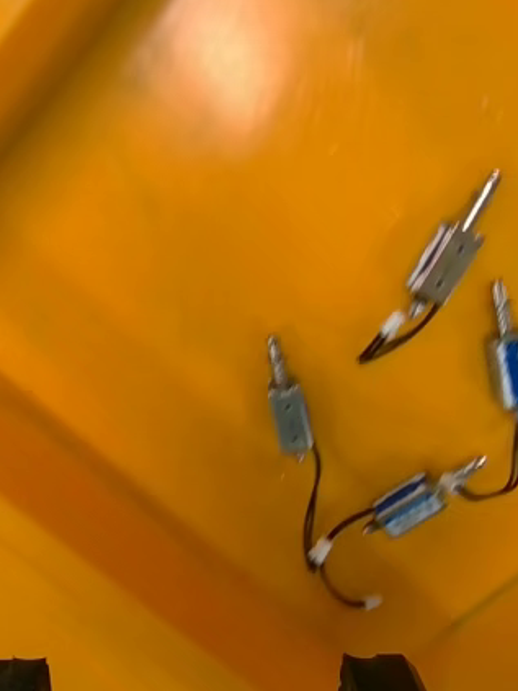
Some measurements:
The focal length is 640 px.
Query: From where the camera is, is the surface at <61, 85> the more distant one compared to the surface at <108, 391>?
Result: no
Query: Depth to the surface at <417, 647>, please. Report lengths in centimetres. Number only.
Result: 32.6
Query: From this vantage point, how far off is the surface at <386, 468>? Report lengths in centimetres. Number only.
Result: 29.6
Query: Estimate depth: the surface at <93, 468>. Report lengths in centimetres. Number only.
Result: 28.1
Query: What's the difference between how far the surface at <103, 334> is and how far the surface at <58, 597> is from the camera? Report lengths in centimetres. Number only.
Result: 3.8
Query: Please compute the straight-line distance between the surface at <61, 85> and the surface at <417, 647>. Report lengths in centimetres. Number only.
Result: 30.8
